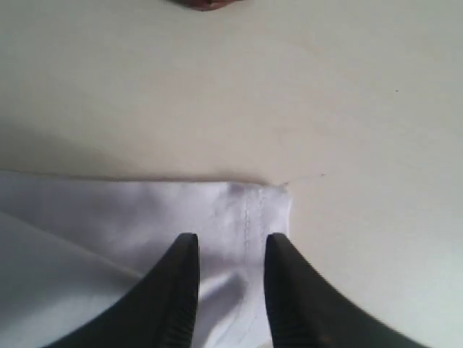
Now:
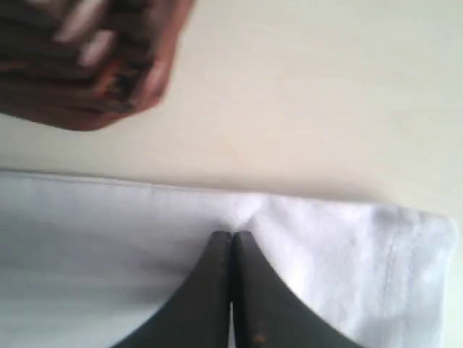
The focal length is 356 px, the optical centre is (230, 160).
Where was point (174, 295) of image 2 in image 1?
on the gripper
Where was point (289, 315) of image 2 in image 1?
on the gripper
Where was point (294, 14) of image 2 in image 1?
out of view
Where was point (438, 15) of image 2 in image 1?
out of view
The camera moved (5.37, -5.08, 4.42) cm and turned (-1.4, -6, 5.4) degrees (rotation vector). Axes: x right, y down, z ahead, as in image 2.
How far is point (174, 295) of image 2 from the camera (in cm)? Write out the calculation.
In image 1: it moves with the camera, so can't triangulate
Estimated depth ≈ 8.0 cm
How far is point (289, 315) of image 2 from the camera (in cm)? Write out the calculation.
In image 1: it moves with the camera, so can't triangulate
Estimated depth ≈ 7.2 cm
